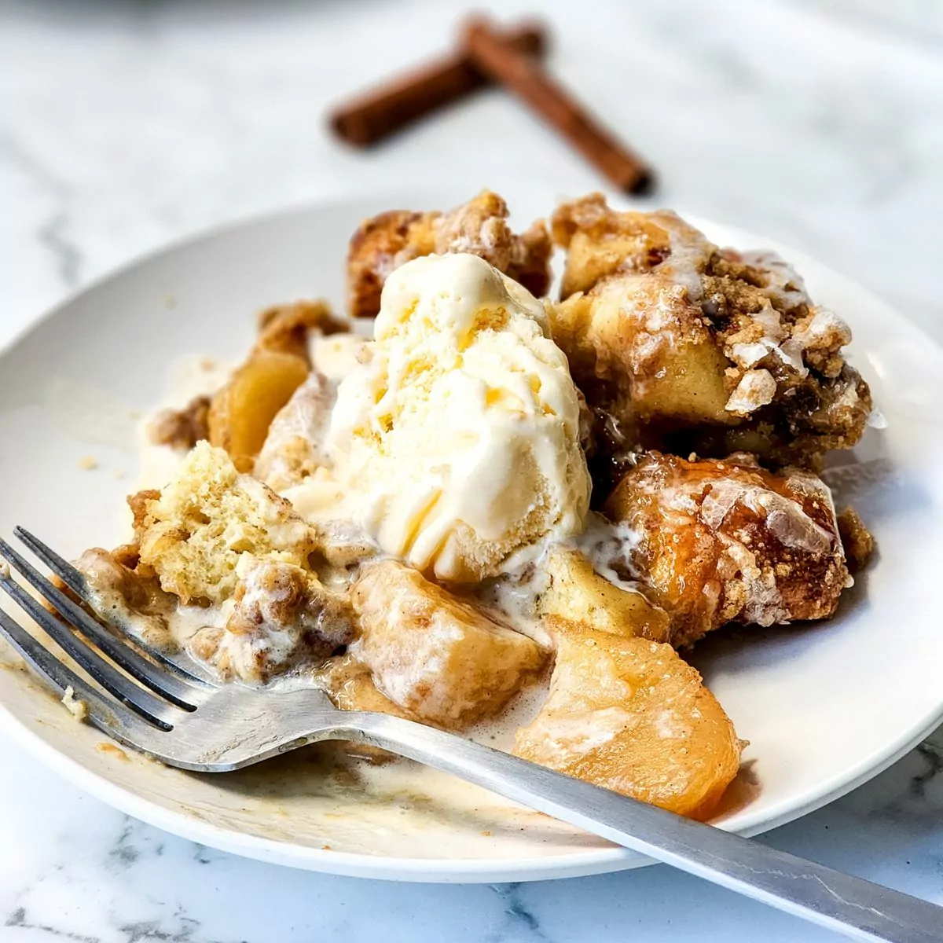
Which of the two, the fork tine at pixel (113,623) or the cinnamon stick at pixel (423,90), is further from the camera? the cinnamon stick
What would a ruler say the bread pudding piece at pixel (698,340) is, lengthwise (inches)? roughly 2.5 inches
Does the vanilla ice cream scoop fit in 5 inches of space side to side? Yes or no? yes
how wide the cinnamon stick at pixel (423,90) is (inches)? roughly 0.5 inches
Along the viewing direction, how far away is the vanilla ice cream scoop (inches)? roughly 11.8 inches
